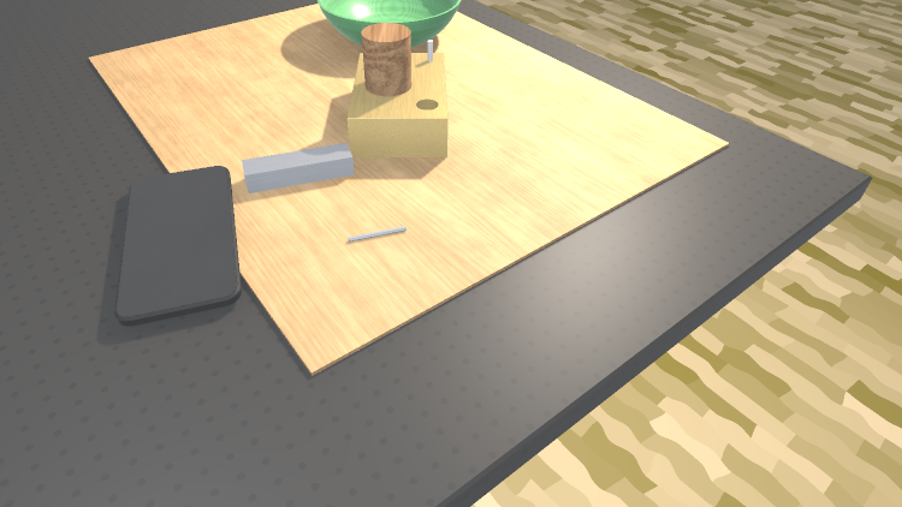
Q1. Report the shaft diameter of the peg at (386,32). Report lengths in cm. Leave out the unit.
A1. 4

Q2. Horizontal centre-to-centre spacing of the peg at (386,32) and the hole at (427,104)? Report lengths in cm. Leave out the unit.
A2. 5

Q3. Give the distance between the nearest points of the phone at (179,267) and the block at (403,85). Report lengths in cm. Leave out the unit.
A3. 10

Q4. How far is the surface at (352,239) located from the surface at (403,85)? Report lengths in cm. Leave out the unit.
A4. 16

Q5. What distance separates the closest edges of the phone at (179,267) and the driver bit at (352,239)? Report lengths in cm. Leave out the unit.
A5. 8

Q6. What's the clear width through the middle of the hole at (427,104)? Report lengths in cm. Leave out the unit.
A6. 2

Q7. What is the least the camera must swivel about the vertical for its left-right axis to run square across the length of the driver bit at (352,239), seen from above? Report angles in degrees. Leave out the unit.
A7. 70

